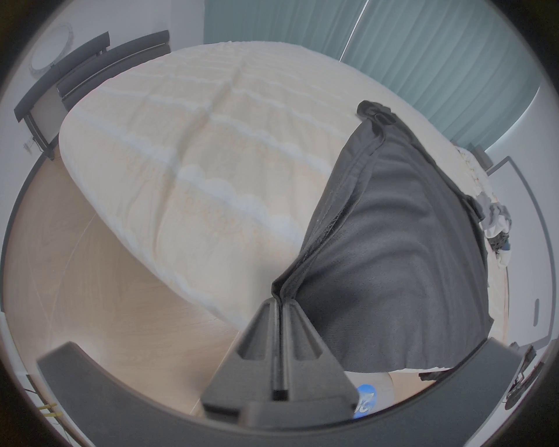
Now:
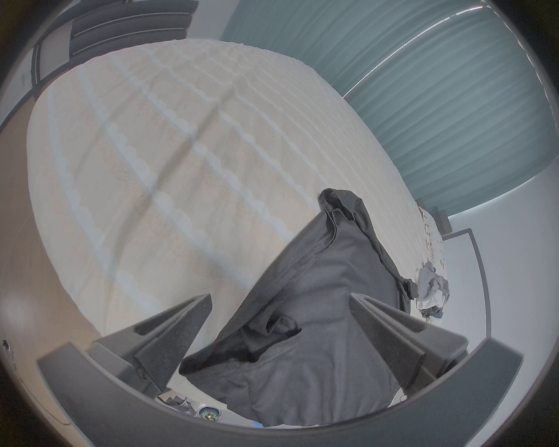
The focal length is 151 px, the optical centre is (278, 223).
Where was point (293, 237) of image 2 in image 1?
[347, 136]
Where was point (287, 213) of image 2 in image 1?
[332, 121]
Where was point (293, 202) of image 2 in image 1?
[334, 114]
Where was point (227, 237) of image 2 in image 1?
[287, 132]
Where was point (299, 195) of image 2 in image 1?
[336, 111]
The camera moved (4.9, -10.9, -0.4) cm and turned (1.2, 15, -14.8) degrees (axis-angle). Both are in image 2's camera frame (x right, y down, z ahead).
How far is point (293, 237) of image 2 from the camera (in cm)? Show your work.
Match in image 1: (347, 136)
Lens distortion: too large to triangulate
Depth ≈ 19.8 cm
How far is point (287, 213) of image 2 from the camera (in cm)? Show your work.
Match in image 1: (332, 121)
Lens distortion: too large to triangulate
Depth ≈ 20.5 cm
